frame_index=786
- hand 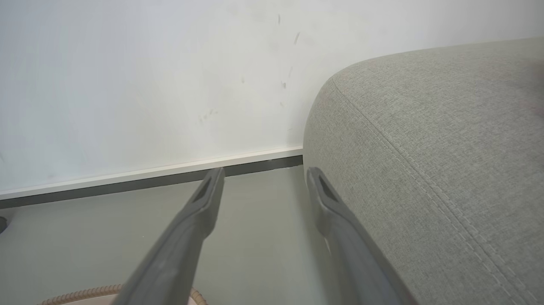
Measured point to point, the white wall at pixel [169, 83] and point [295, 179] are 39 cm apart.
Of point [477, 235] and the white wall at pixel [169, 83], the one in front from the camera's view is point [477, 235].
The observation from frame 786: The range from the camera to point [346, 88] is 28 cm.
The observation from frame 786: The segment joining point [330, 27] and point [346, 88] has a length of 21 cm.
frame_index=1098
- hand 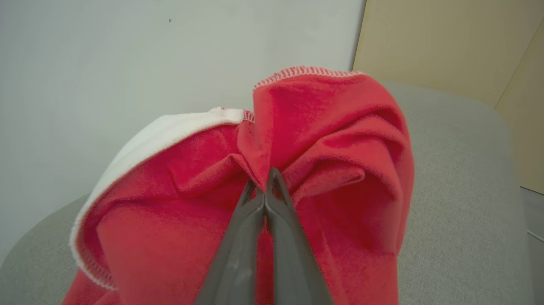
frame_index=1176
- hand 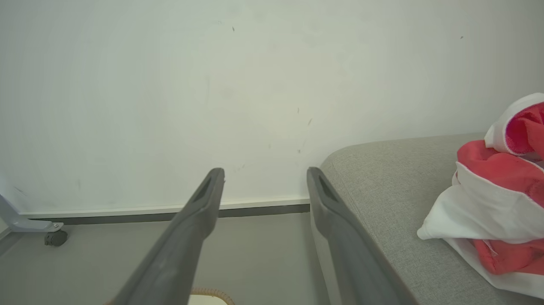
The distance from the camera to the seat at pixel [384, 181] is 34 cm.
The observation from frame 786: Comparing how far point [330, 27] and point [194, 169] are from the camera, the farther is point [194, 169].
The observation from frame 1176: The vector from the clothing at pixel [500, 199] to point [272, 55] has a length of 49 cm.
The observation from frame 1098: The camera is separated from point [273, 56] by 59 cm.
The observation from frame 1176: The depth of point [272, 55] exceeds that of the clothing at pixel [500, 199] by 36 cm.
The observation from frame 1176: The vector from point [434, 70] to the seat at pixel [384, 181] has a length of 39 cm.
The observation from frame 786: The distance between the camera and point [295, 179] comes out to 60 cm.
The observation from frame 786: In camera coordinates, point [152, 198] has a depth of 61 cm.
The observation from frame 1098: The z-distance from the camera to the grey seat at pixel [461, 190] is 25 cm.
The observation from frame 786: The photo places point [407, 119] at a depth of 19 cm.
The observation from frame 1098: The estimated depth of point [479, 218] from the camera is 21 cm.
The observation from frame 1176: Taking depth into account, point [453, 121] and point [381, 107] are 22 cm apart.
